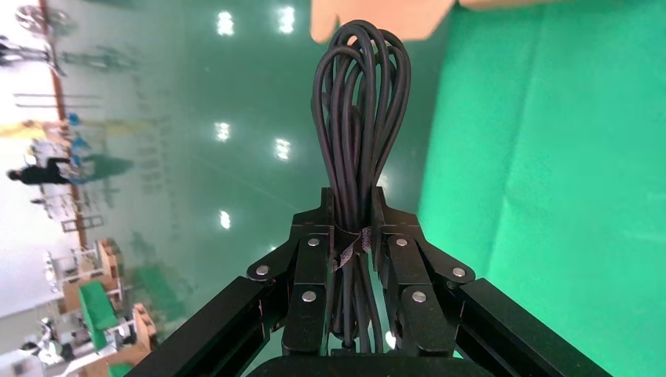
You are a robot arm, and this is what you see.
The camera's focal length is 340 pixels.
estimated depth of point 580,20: 29.2 cm
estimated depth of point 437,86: 39.3 cm
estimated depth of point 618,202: 28.7 cm
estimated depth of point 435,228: 42.1 cm
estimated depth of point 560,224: 32.1 cm
